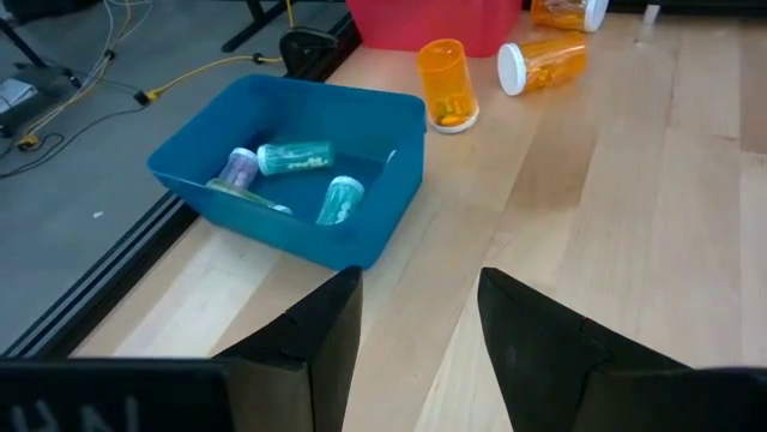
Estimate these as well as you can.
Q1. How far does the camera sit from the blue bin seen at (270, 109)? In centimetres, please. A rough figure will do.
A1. Close to 36 centimetres.

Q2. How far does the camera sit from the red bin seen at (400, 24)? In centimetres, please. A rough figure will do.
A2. Close to 43 centimetres.

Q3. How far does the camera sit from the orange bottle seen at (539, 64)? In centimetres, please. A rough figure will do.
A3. Close to 34 centimetres.

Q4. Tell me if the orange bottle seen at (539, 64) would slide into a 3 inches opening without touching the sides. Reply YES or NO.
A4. YES

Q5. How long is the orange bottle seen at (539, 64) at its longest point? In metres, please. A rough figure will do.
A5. 0.08 metres, roughly.

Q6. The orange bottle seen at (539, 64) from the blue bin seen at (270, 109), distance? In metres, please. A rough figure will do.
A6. About 0.25 metres.

